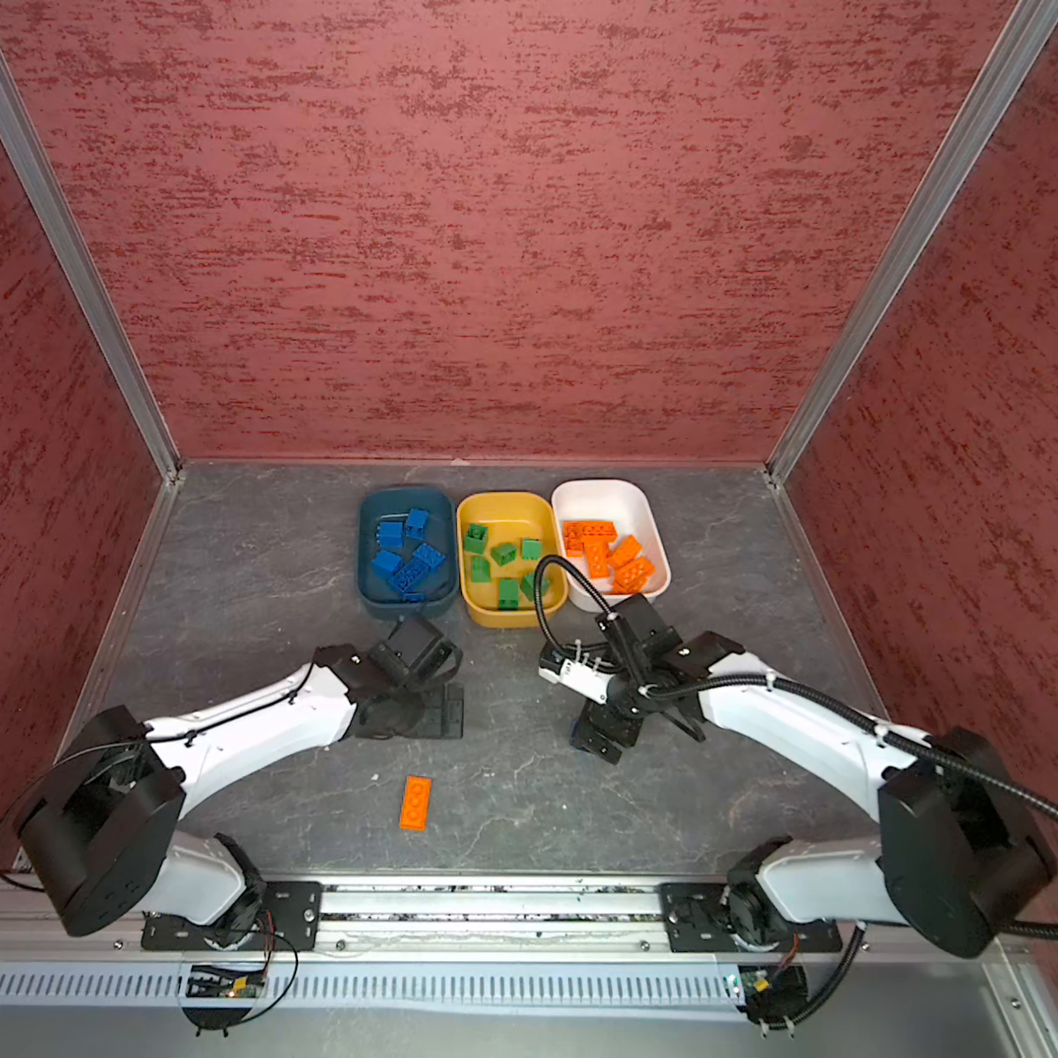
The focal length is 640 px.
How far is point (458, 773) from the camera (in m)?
0.872
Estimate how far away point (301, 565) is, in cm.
109.7
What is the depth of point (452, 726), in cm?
77.9
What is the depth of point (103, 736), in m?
0.451
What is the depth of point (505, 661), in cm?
98.2
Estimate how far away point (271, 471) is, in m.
1.236
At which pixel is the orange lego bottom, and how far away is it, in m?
(416, 795), 0.844 m
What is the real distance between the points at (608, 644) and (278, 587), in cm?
57.2
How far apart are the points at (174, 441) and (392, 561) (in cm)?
53.2
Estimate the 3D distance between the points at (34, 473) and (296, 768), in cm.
53.8
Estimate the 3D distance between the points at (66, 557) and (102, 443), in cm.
21.0
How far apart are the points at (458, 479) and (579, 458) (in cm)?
25.0
